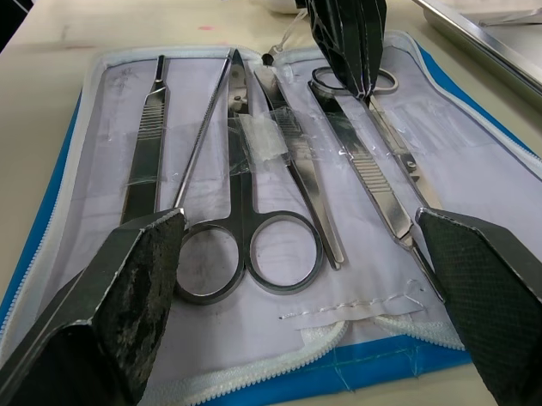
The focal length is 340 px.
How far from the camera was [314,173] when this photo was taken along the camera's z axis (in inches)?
4.82

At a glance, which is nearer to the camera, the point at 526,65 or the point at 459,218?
the point at 459,218

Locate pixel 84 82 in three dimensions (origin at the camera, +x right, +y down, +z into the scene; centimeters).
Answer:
(-9.2, -5.9, 16.3)

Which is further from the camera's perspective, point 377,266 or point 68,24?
point 68,24

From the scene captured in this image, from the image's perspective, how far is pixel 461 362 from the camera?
83 millimetres

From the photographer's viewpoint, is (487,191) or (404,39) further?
(404,39)

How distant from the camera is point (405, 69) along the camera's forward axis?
17.8 cm

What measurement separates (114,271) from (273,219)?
58 millimetres

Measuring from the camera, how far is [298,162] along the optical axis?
0.126 m

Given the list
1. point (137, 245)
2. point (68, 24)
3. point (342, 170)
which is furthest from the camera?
point (68, 24)

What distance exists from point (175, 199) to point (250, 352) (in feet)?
0.185

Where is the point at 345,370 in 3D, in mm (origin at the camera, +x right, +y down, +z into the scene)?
(18, 40, 81)

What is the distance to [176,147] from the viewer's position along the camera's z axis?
0.133 metres

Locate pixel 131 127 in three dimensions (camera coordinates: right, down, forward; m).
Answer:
(-0.058, -0.032, 0.140)

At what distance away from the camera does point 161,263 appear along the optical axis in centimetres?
8.0

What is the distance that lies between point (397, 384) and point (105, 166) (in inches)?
4.56

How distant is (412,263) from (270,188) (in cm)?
5.2

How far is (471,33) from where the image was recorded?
0.191 meters

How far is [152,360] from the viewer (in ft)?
0.239

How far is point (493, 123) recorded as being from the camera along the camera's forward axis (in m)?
0.144

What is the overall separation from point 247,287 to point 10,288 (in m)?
0.065

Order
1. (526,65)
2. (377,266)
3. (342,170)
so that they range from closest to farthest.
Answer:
1. (377,266)
2. (342,170)
3. (526,65)

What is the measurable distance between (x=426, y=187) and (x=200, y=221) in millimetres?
79
